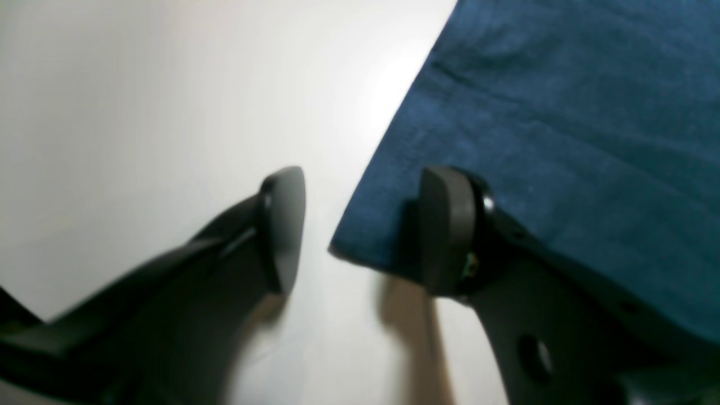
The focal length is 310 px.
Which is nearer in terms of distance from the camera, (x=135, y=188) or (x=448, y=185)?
(x=448, y=185)

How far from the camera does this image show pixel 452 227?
79 millimetres

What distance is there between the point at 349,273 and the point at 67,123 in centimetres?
14.5

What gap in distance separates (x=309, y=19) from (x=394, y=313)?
0.441 feet

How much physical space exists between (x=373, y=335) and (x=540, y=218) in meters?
0.08

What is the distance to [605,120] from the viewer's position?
13.1 centimetres

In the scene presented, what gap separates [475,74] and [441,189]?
7.5 centimetres

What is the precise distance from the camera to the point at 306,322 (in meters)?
0.11

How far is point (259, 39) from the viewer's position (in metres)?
0.14

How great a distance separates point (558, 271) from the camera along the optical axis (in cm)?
6.1

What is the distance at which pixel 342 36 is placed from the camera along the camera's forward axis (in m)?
0.14

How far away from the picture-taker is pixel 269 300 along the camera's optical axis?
0.383 feet

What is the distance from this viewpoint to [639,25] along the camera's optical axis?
0.14m

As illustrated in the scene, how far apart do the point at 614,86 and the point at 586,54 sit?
0.02 m

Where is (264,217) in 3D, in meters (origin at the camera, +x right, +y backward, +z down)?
(-0.026, -0.079, 0.003)

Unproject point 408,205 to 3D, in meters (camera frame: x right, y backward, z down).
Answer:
(0.017, -0.121, 0.000)

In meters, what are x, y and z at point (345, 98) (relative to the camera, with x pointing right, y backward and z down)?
(-0.009, -0.132, -0.047)

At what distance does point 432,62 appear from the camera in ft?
0.43

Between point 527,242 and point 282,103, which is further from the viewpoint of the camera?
point 282,103

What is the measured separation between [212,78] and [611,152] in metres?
0.18
